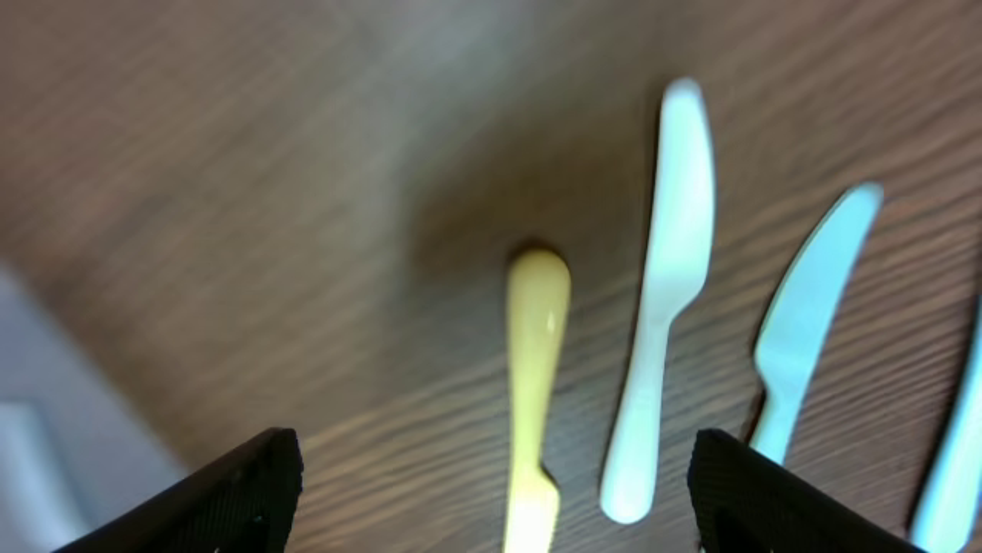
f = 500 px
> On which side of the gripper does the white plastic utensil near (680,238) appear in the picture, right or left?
right
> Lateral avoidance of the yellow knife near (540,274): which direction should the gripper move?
left
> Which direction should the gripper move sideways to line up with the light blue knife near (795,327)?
right
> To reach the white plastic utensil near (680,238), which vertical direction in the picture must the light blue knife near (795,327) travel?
up
